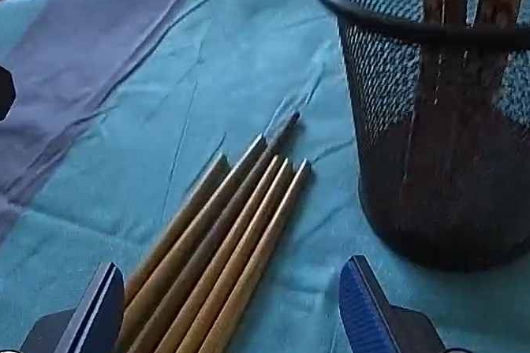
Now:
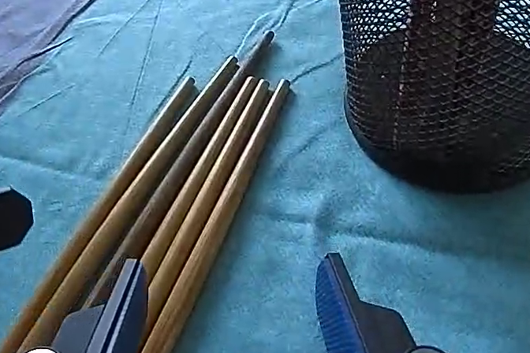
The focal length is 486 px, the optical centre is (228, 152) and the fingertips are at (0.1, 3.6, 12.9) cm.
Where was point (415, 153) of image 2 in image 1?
[415, 234]
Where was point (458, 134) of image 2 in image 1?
[450, 223]
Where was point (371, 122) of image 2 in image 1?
[377, 207]
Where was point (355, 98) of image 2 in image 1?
[365, 185]
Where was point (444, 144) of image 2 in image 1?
[439, 231]
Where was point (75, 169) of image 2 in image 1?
[118, 233]
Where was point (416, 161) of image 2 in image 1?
[417, 241]
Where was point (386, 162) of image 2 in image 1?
[390, 241]
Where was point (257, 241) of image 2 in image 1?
[275, 308]
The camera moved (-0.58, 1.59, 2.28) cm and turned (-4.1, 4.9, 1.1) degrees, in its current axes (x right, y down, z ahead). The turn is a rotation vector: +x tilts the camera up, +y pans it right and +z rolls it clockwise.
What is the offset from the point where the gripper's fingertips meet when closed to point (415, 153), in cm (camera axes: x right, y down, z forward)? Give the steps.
Match in image 1: (415, 234)
Lens distortion: too large to triangulate
Estimated depth ≈ 13.7 cm
Right of the camera ≈ 5.6 cm
Down from the camera ≈ 0.0 cm
Offset = (right, down, depth) - fingertips = (5.6, 0.0, 13.7) - (0.1, 3.6, 12.9) = (5.5, -3.6, 0.8) cm
Would the fingertips close on that exact spot? no
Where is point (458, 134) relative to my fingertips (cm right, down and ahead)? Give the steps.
Match in image 1: (450, 223)
Lens distortion: large, but it mostly cancels out here
Corrected for the turn = (450, 223) rotated by (4.1, -4.9, -1.1) degrees = (401, 182)
Disparity in x = 401 - 458 = -57 px
Pixels from centre = 401 - 228 = 173 px
Depth = (focal length · move right - pixels from centre · move ahead) / disparity = (486 · (-0.58) - 173 · 2.28) / (-57) = (-281.88 - 394.44) / (-57) = -676.32 / (-57) = 11.9 cm
Right of the camera ≈ 6.1 cm
Down from the camera ≈ -0.5 cm
Offset = (right, down, depth) - fingertips = (6.1, -0.5, 11.9) - (0.1, 3.6, 12.9) = (6.0, -4.1, -1.0) cm
Would the fingertips close on that exact spot? no
